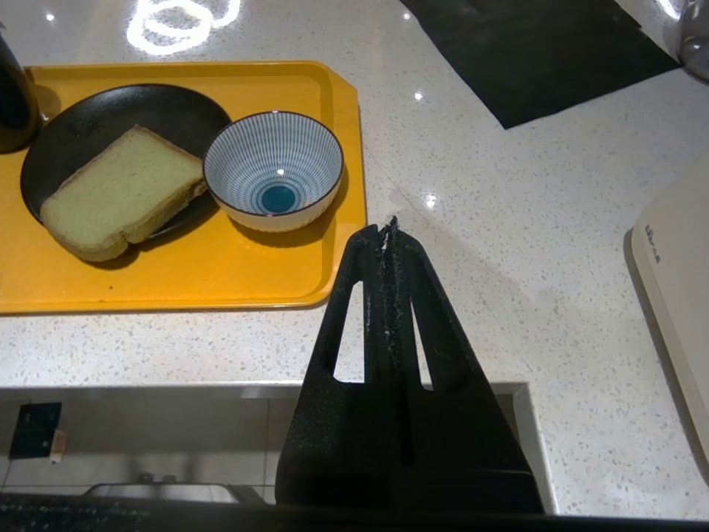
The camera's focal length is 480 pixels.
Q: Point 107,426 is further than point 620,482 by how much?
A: 0.733 m.
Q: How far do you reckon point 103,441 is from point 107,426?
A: 0.033 m.
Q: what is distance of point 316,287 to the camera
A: 0.400 m.
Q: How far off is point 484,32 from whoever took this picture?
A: 0.580 m.
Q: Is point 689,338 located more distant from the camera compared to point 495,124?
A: No.
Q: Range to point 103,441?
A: 1.052 m.
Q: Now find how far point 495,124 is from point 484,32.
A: 0.153 m.
